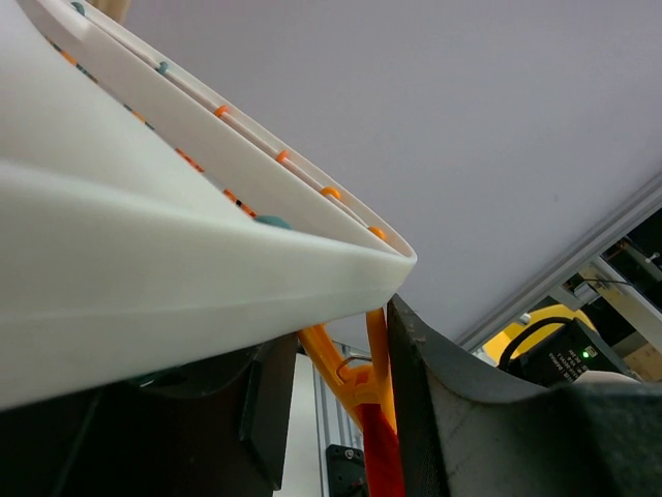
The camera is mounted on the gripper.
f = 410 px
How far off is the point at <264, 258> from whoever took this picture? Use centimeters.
8 cm

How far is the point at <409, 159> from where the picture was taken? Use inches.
22 in

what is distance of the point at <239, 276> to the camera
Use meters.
0.08 m

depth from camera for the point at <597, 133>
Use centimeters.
58 cm

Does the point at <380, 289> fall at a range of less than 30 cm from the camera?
yep

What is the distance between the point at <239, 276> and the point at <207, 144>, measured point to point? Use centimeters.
13 cm

